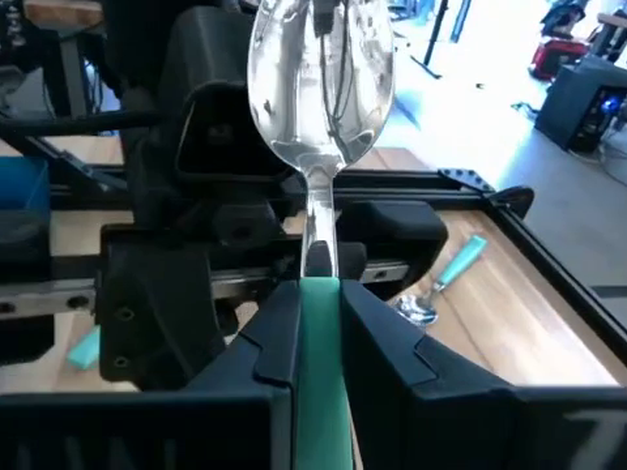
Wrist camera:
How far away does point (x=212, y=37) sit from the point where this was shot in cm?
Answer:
12.9 centimeters
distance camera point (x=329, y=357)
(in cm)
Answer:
9.6 centimeters
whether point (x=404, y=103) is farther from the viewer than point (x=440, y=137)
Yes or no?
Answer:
yes
